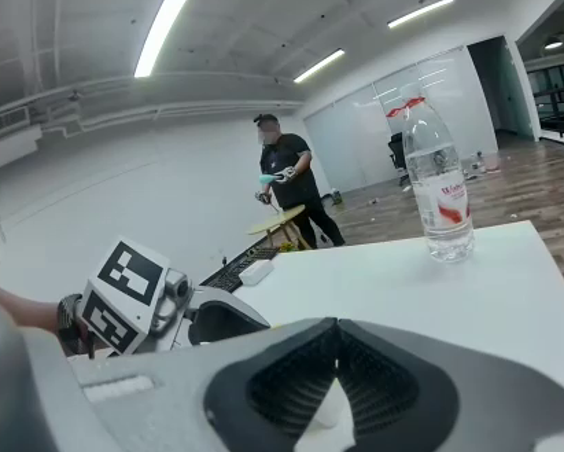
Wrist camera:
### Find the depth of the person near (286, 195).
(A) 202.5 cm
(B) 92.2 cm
(A)

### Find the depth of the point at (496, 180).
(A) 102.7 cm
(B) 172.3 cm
(B)

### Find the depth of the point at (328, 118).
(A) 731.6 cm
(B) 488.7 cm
(B)

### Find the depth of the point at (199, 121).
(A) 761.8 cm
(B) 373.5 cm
(B)

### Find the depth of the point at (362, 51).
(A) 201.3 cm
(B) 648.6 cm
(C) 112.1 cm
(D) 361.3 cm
(D)

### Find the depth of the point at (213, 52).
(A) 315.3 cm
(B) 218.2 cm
(A)

